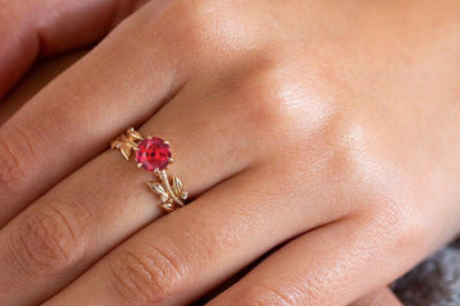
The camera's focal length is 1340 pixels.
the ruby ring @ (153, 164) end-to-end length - 0.02m
